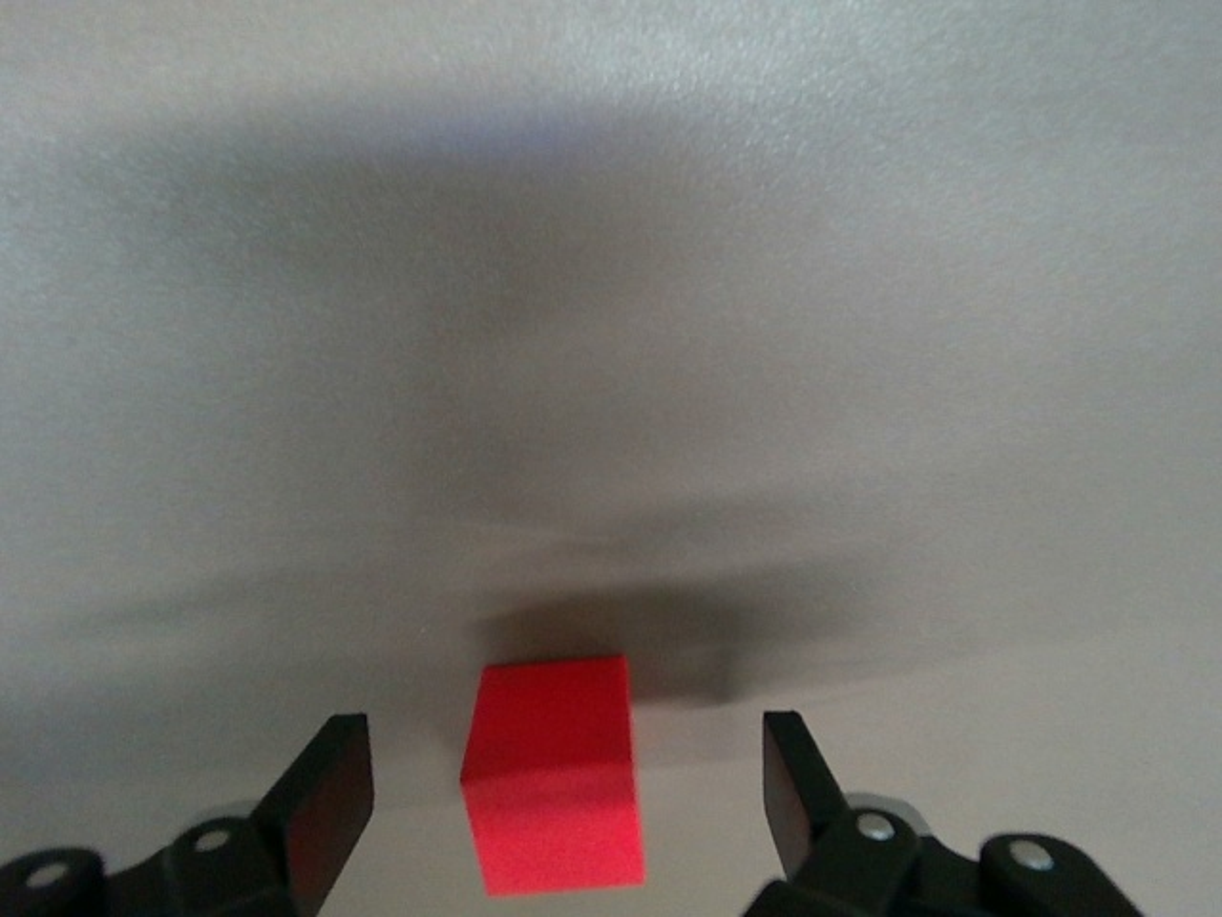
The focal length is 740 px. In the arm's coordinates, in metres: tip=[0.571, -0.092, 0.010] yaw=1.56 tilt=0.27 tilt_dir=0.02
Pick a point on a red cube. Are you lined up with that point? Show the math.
Red cube: at (554, 799)
Spot straight below the gripper: (566, 730)
Gap right in the picture ~ -0.002 m
Gap up in the picture ~ -0.004 m
Picture right, in the arm's axes = (cos(yaw), sin(yaw)) = (cos(1.56), sin(1.56)) = (0.011, 1.000)
Picture up, in the arm's axes = (-sin(yaw), cos(yaw)) = (-1.000, 0.011)
Move = gap right * picture right + gap up * picture up = -0.002 * (0.011, 1.000) + (-0.004) * (-1.000, 0.011) = (0.004, -0.002) m
Target = tip + move = (0.571, -0.092) + (0.004, -0.002) = (0.575, -0.094) m
Distance to move = sqrt(0.004**2 + (-0.002)**2) = 0.004 m
Lined up (within 0.02 m)? 0.004 < 0.02, so yes
